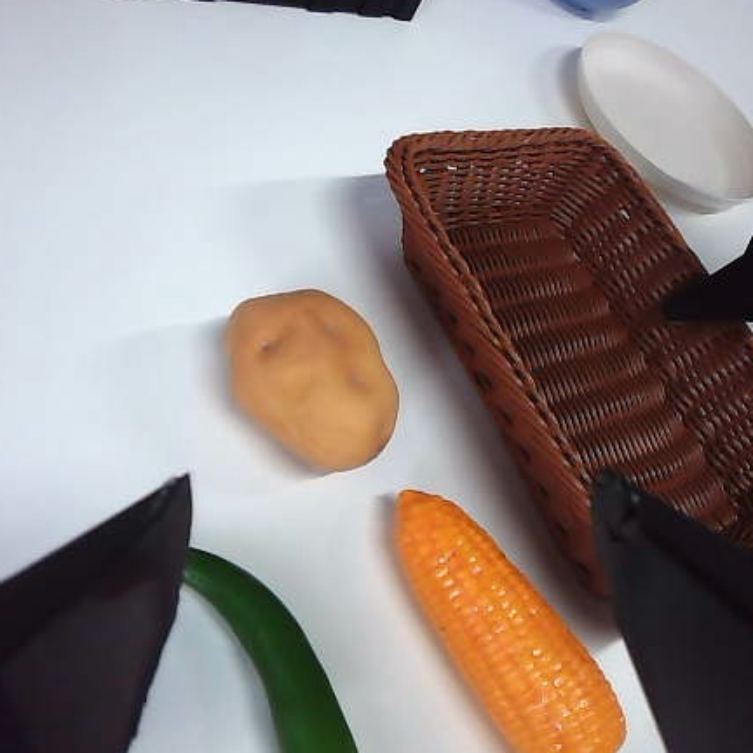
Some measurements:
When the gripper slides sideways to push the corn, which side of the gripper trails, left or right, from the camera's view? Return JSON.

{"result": "left"}

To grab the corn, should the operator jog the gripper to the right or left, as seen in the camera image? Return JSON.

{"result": "right"}

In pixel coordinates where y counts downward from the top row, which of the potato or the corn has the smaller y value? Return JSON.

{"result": "the potato"}

